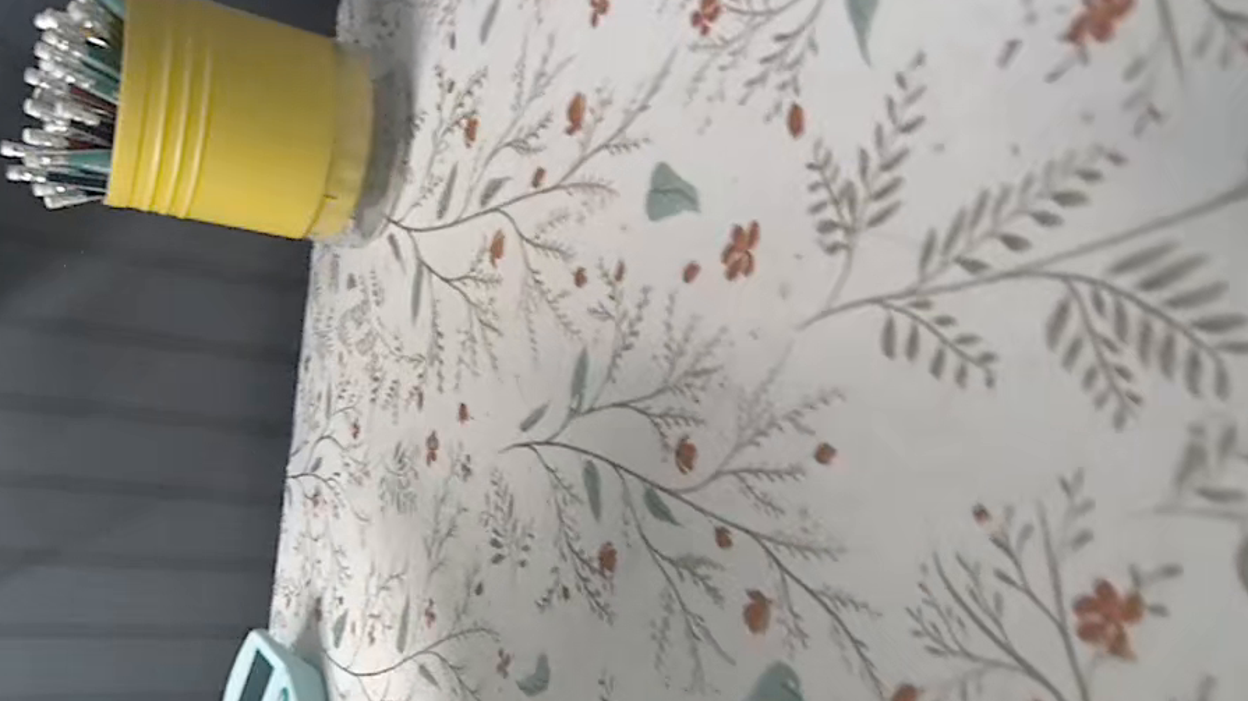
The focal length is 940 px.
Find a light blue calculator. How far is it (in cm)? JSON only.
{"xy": [275, 694], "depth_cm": 62.3}
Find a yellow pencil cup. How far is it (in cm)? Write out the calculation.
Location: (247, 102)
Edges: (122, 90), (372, 135)
Apparent size = √((372 - 122)² + (135 - 90)²) = 254 px
Real size ≈ 12.9 cm
Distance from the camera = focal length × real size / apparent size = 940 × 12.9 / 254 = 47.7 cm
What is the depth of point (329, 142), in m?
0.517
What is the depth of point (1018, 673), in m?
0.195
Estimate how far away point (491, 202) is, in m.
0.438
